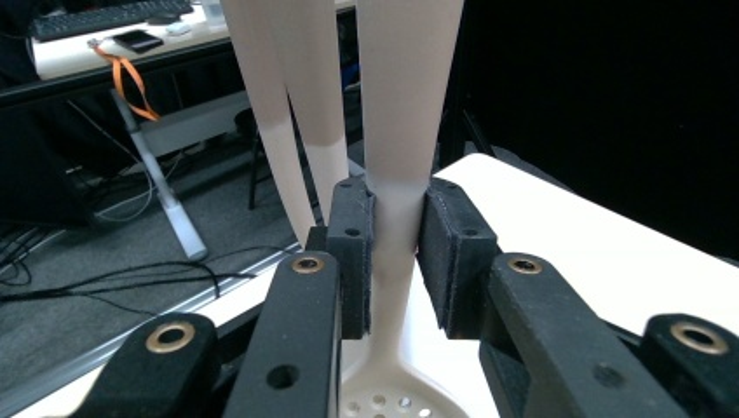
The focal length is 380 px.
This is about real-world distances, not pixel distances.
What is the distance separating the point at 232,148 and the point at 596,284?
192.3cm

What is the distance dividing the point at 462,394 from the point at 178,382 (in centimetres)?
34.2

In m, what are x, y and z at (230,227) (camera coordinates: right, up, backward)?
(-0.562, -0.073, -1.539)

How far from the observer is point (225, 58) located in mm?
936

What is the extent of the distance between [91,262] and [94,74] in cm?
93.7

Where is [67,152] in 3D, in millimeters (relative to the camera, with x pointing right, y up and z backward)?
(-1358, 256, -1687)

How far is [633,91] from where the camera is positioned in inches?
42.88

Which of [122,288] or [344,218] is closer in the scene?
[344,218]

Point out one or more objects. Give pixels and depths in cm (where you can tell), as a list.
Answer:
- handle (401, 131): 8.7 cm
- perforated bowl (384, 401)
- desk leg (164, 199): 157.2 cm

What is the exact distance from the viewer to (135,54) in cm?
90.8

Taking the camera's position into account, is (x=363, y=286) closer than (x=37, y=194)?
Yes

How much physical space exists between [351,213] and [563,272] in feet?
1.460

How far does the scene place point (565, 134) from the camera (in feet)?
4.369

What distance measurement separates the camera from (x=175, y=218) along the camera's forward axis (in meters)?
1.551

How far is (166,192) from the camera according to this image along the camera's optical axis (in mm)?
1565

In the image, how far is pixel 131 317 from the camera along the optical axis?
4.036 feet

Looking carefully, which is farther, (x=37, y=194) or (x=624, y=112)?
(x=37, y=194)

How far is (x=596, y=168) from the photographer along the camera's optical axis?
50.83 inches
